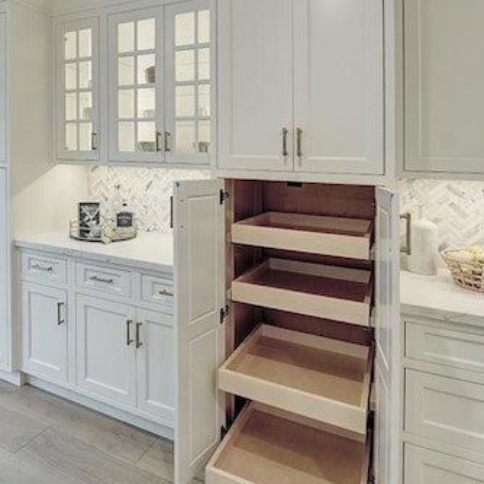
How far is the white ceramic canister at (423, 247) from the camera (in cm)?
222.3
